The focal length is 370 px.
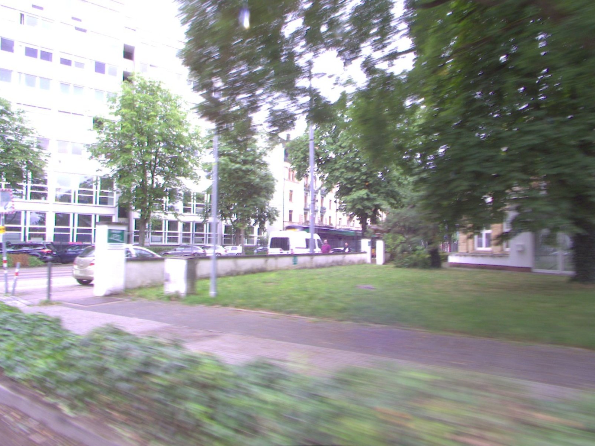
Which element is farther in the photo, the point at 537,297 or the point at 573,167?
the point at 537,297

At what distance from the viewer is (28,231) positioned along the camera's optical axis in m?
35.0

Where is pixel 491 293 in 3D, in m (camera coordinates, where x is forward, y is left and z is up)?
(9.60, -5.25, -1.84)

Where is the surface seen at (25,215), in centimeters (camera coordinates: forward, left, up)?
(3494, 2500, 68)

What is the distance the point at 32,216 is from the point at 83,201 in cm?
481

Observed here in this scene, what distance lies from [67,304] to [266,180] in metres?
13.8

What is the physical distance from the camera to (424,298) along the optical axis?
8.30m

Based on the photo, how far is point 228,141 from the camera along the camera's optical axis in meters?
6.12

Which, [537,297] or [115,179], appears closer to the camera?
[537,297]

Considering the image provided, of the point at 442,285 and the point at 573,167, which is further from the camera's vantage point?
the point at 442,285

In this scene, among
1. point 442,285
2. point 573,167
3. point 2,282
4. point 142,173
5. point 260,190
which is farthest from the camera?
point 142,173

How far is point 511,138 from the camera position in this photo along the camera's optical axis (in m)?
9.62

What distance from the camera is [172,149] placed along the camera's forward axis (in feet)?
111

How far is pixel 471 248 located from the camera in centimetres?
2344

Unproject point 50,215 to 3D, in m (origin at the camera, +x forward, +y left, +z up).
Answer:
(35.88, 23.41, 0.66)

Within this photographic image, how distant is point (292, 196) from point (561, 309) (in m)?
59.4

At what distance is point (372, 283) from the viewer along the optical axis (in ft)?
40.2

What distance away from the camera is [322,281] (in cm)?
1260

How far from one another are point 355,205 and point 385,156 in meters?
21.0

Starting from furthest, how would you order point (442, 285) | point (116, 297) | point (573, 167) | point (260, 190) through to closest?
point (260, 190)
point (442, 285)
point (116, 297)
point (573, 167)

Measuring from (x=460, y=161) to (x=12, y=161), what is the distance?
2499 cm

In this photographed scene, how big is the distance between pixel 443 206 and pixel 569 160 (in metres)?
3.06

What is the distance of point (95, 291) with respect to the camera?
11.3m
